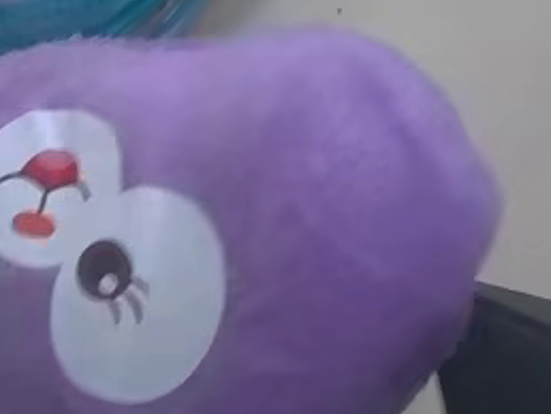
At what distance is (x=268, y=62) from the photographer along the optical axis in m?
0.102

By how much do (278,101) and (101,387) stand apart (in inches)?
1.61

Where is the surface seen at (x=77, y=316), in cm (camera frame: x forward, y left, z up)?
(10.3, 2.5, -1.4)

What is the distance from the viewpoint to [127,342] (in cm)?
10.1

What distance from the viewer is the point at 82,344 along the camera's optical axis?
0.337ft

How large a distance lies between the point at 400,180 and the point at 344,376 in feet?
0.072

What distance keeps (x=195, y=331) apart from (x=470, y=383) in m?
0.031

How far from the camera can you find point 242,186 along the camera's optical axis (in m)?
0.097

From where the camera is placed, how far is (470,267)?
0.096 m

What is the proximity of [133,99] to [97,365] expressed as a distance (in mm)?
35

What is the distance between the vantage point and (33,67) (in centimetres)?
11.8

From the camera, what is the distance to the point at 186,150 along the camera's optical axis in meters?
0.101

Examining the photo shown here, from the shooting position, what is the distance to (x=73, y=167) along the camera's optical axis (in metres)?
0.107

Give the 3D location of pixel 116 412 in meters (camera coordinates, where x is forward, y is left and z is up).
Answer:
(0.102, 0.020, -0.026)

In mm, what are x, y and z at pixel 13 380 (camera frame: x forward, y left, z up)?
(105, 34, -23)

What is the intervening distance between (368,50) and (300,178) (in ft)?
0.065

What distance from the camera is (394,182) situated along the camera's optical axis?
0.093m
